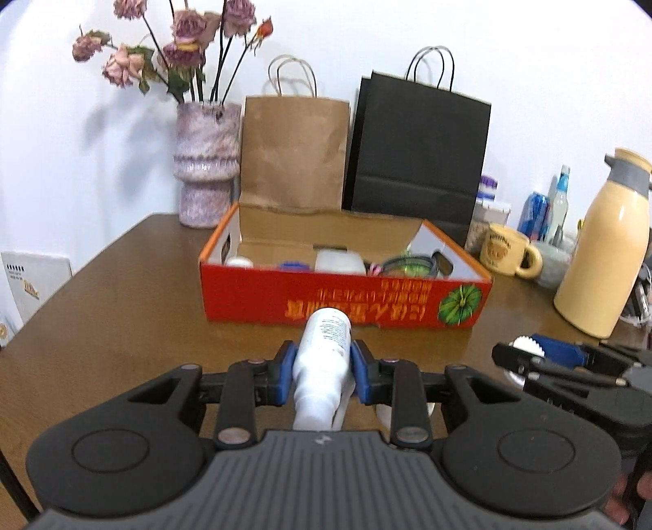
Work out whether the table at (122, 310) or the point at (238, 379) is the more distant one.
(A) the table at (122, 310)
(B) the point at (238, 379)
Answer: A
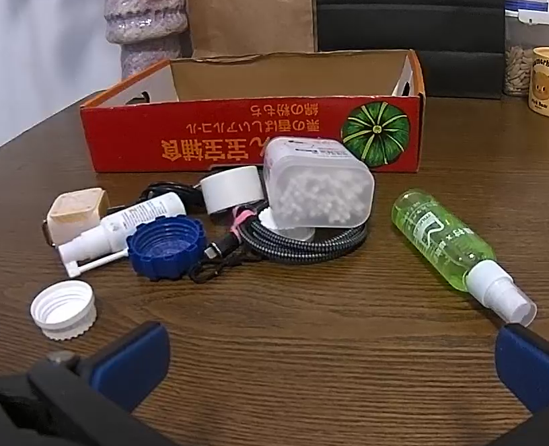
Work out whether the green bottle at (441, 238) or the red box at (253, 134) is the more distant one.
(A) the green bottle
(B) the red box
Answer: B
